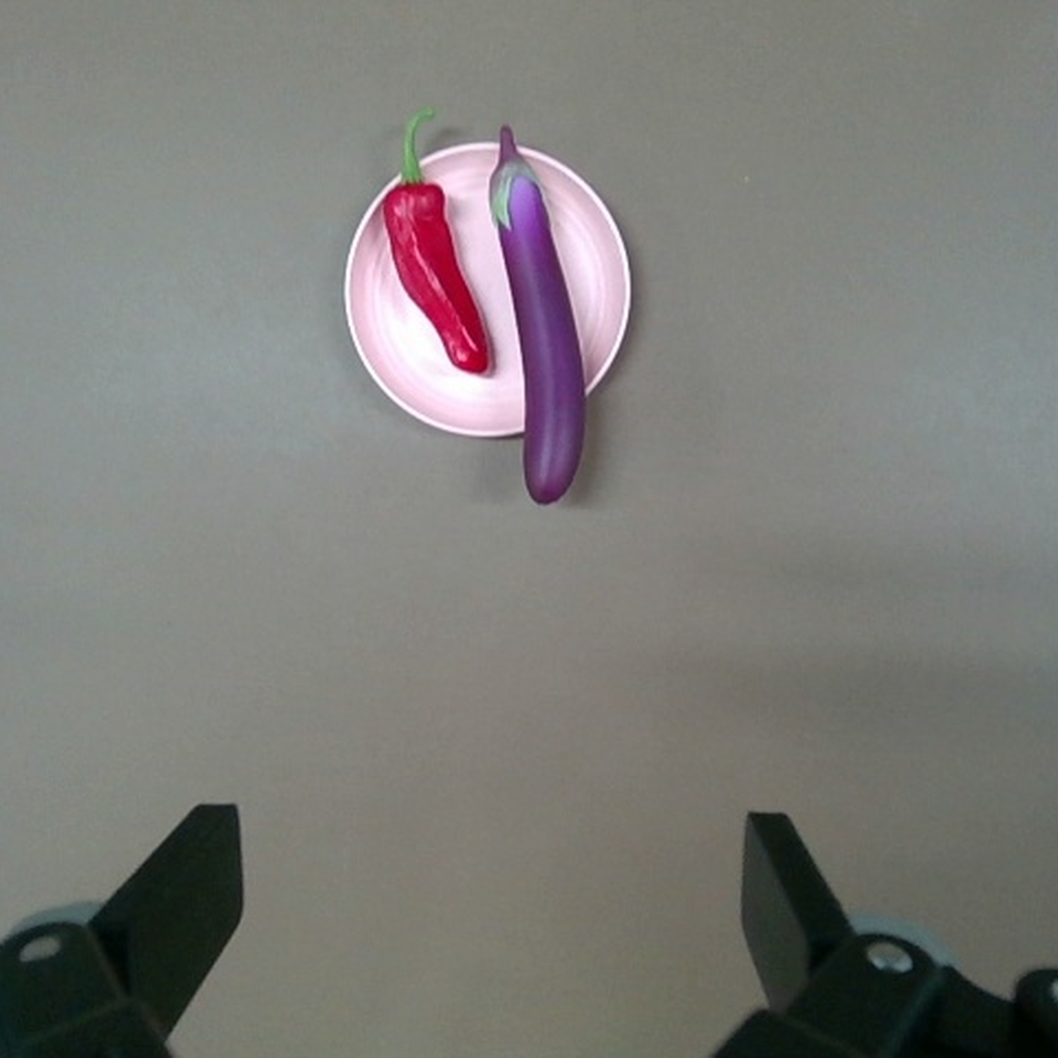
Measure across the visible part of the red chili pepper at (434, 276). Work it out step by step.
True span: about 14.8 cm
Endpoints: (403, 145), (455, 364)
Span in pixels = sqrt((455 - 403)^2 + (364 - 145)^2) = 225 px
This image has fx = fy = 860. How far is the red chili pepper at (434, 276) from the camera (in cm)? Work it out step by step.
Distance from the camera = focal length * true span / span in pixels = 860 * 14.8 / 225 = 56.6 cm
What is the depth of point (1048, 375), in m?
0.600
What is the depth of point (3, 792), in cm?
67.4
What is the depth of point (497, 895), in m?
0.662
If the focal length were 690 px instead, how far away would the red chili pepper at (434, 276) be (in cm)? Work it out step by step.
Distance from the camera = focal length * true span / span in pixels = 690 * 14.8 / 225 = 45.4 cm
